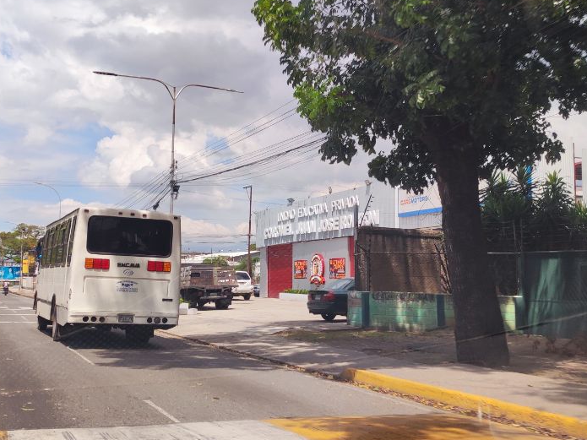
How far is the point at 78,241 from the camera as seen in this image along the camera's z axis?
51.1 feet

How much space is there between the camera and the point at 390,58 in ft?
33.6

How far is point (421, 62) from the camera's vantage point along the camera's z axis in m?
9.75

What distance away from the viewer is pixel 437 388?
32.9 ft

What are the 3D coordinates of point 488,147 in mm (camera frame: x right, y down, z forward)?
(3701, -1379, 14269)

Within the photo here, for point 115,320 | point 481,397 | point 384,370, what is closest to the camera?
point 481,397

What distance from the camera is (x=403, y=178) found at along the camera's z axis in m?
15.2

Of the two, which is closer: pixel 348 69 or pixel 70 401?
pixel 70 401

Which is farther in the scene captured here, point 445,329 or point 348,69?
point 445,329

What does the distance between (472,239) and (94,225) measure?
7.72 m

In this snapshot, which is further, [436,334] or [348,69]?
[436,334]

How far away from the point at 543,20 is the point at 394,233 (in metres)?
11.8

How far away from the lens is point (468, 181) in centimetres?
1246

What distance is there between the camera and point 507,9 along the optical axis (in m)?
9.68

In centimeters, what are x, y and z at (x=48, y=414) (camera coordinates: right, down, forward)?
(-266, 211, 842)

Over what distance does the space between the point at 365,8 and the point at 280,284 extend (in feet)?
119

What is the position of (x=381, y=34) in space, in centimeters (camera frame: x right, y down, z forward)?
(125, -264, 1068)

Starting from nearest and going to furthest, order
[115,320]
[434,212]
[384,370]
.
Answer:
[384,370] < [115,320] < [434,212]

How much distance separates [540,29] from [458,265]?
4249mm

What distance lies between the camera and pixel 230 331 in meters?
20.7

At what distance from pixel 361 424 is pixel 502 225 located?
37.0 feet

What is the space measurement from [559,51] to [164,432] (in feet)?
23.8

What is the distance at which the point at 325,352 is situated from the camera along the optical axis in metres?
15.0
